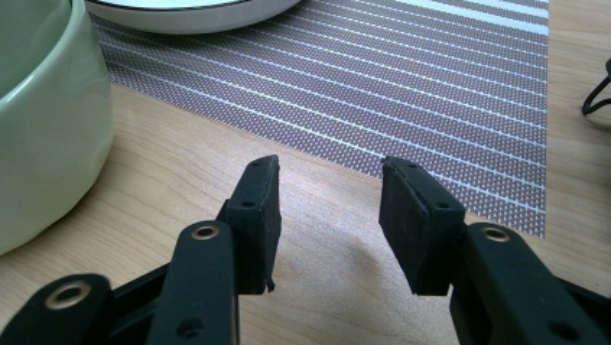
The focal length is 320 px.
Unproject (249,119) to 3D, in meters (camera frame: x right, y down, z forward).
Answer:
(-0.028, -0.027, 0.157)

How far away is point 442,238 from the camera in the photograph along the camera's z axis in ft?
0.23

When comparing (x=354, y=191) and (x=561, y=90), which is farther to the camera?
(x=561, y=90)

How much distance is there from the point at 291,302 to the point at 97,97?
0.10 metres

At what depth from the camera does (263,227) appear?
73mm

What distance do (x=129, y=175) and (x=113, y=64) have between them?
8.4cm

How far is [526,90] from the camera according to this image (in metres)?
0.17

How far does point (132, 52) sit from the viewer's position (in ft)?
0.61

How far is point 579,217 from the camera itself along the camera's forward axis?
129 millimetres

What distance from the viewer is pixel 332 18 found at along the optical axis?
8.24 inches

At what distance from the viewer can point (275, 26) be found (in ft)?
0.67

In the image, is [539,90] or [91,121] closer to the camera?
[91,121]

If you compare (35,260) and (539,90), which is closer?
(35,260)

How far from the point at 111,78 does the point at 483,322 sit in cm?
19.9

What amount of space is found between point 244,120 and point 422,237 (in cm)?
10.9

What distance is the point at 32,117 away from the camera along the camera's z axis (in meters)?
0.08

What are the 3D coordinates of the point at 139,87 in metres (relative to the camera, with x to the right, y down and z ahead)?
(-0.090, -0.046, 0.169)

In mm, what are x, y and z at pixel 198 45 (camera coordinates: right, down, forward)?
(-65, -78, 191)

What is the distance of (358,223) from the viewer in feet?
0.41

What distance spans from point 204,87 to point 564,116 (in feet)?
0.62

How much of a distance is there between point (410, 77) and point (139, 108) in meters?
0.15

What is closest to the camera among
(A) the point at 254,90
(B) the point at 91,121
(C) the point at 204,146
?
(B) the point at 91,121

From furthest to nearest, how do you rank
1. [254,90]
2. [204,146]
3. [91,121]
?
[254,90]
[204,146]
[91,121]
